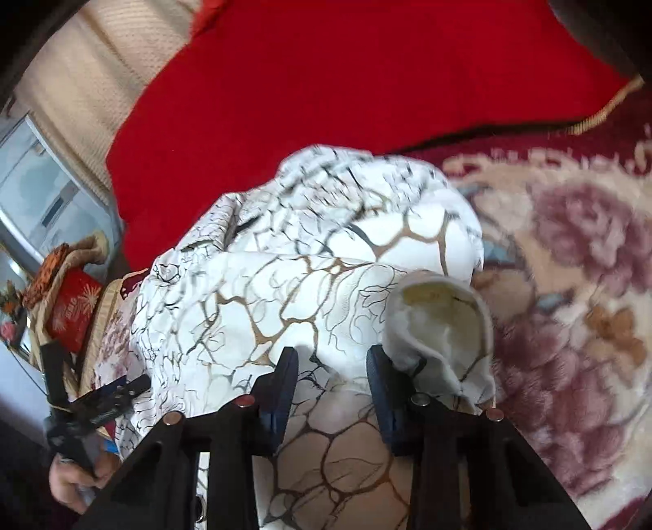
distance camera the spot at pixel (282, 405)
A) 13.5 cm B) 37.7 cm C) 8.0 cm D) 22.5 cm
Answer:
C
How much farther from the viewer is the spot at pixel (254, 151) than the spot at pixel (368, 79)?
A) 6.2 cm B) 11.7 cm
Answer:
B
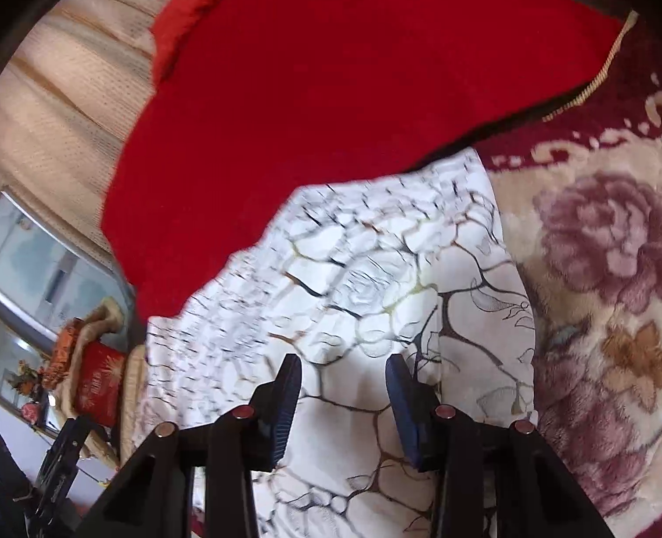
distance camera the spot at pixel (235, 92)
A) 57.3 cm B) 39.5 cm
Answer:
B
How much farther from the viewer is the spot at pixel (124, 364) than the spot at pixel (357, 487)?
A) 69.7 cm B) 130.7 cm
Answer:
A
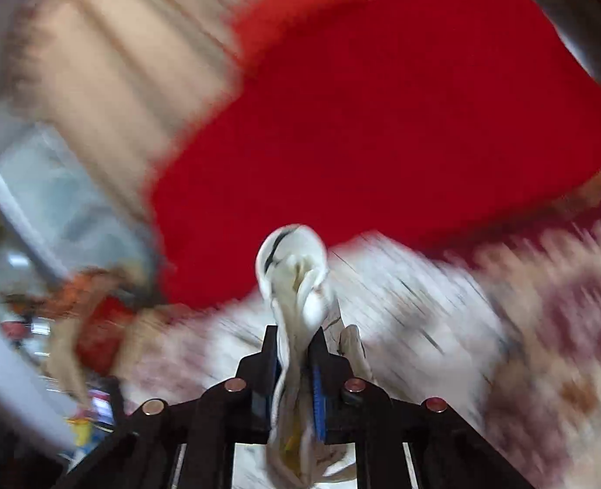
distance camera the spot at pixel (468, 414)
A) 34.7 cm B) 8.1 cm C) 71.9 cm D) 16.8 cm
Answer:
D
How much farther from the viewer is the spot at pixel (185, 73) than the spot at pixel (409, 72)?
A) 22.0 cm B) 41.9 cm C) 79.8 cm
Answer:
B
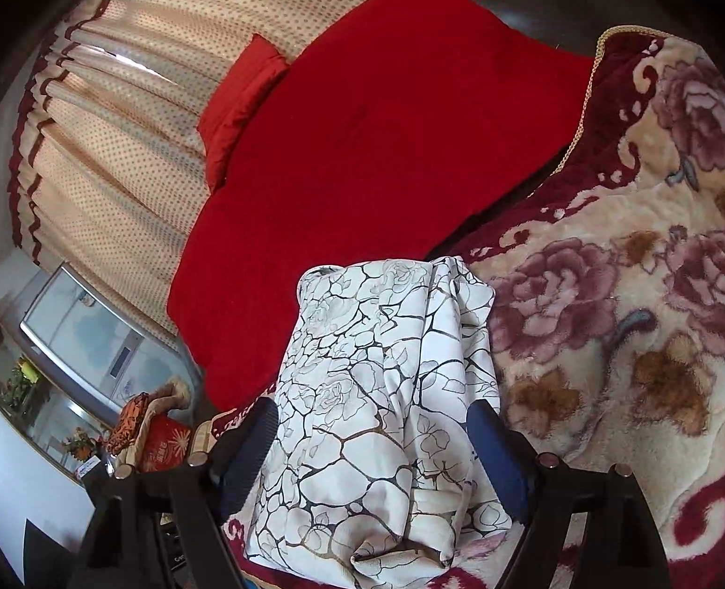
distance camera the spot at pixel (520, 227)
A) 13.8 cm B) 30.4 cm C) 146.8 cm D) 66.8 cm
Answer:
B
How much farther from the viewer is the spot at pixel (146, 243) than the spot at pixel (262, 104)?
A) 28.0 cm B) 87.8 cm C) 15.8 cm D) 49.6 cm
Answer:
D
